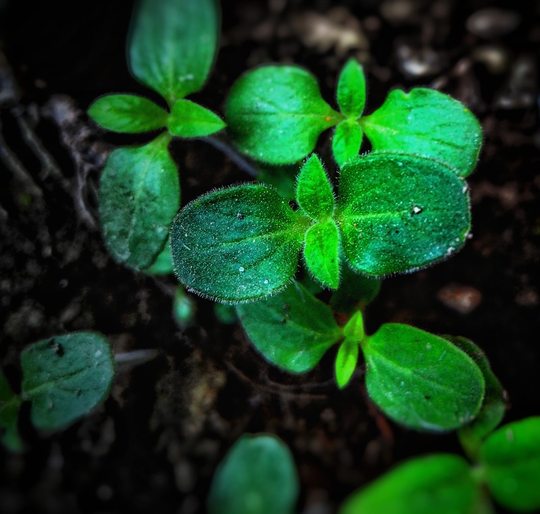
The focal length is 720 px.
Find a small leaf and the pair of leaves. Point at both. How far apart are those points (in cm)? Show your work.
Small leaf: at (139, 201), depth ~ 11.6 cm
Pair of leaves: at (322, 227), depth ~ 11.0 cm
Offset across the image ~ 2.9 cm
Depth offset = 11.6 - 11.0 = 0.6 cm
Distance = sqrt(offset across the image**2 + depth offset**2) = sqrt(2.9**2 + 0.6**2) = 3.0 cm
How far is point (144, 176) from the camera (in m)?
0.12
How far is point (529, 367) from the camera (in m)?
0.12
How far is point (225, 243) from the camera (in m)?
0.11
